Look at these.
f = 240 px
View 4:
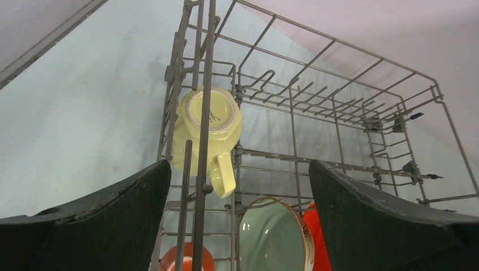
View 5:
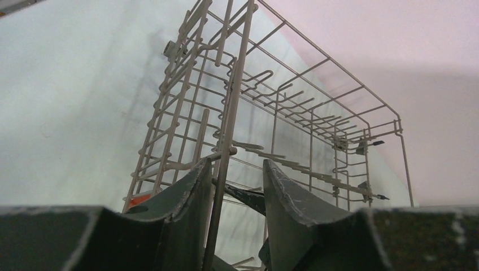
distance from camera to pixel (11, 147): 0.260 metres
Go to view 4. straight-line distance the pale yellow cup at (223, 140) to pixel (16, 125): 0.271 metres
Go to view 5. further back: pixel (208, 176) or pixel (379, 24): Pixel (379, 24)
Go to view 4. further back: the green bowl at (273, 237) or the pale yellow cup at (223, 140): The green bowl
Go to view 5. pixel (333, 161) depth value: 0.614 metres
